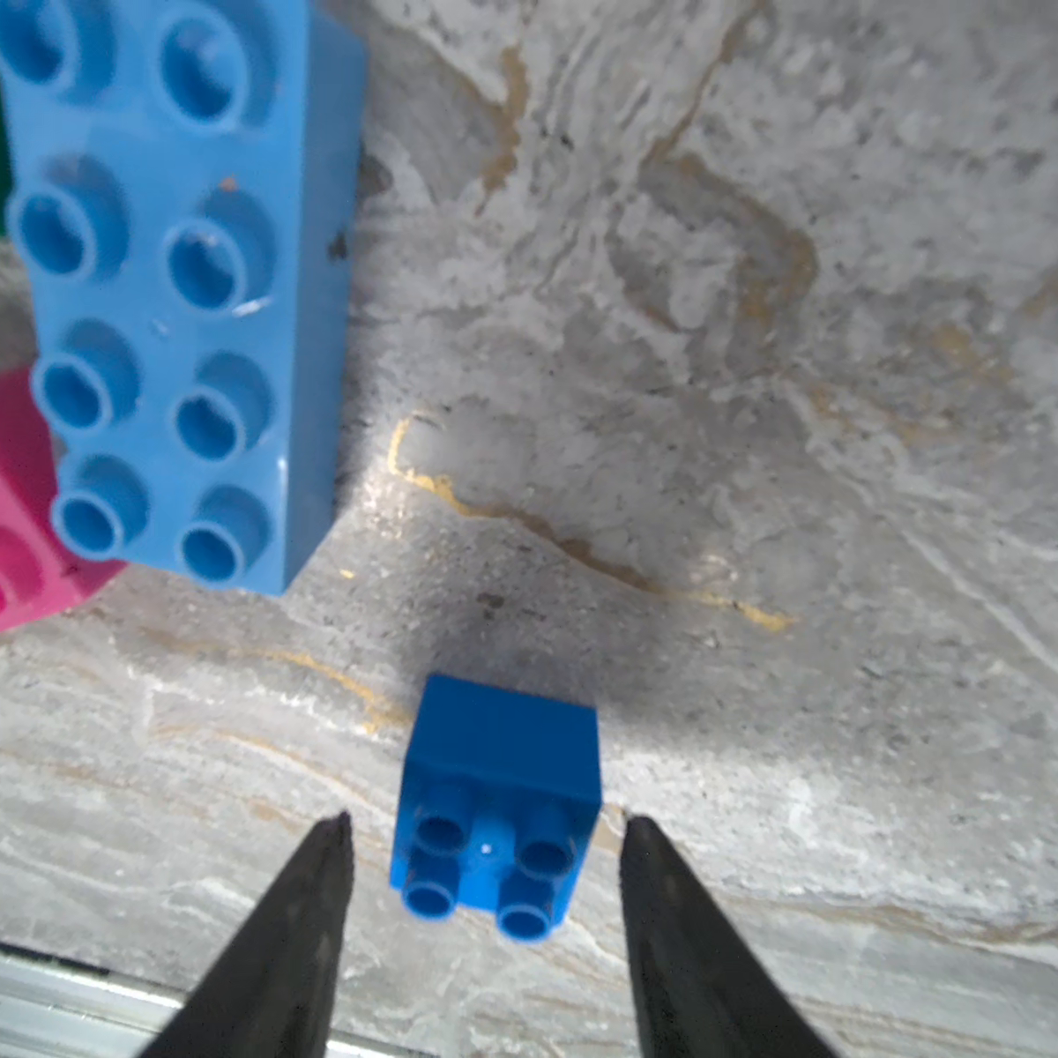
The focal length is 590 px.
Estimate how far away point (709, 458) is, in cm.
8.8
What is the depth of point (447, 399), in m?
0.088
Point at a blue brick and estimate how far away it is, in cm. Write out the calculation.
Pixel: (497, 796)
Edges: (399, 789), (594, 833)
Size in the image = √((594 − 399)² + (833 − 789)²) = 200 px
True size ≈ 3.2 cm
Depth = focal length × true size ÷ size in the image = 590 × 3.2 ÷ 200 = 9.4 cm
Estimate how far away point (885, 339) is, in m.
0.079
